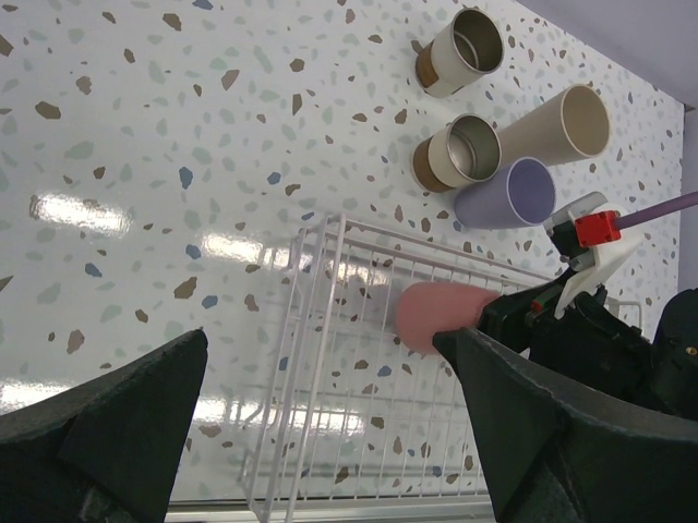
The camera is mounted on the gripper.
the spot at (163, 441) depth value ... 11.1 cm
the spot at (124, 333) depth value ... 38.3 cm
the spot at (8, 162) depth value ... 35.4 cm
the spot at (354, 362) depth value ... 48.0 cm
the spot at (474, 341) depth value ... 12.9 cm
